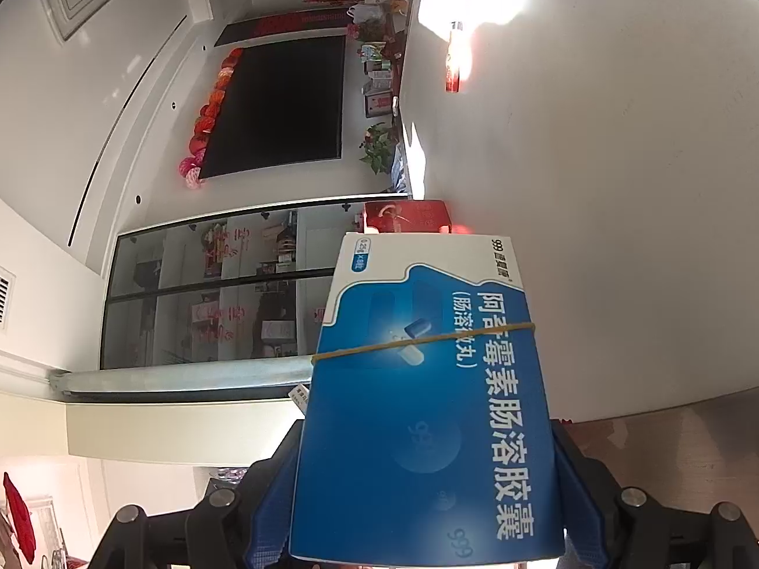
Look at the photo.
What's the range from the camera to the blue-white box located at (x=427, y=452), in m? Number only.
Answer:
0.099
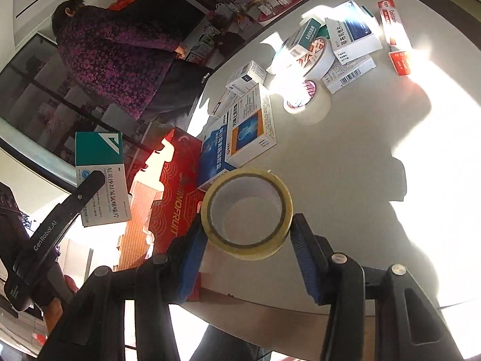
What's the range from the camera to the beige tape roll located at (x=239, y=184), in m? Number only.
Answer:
0.118
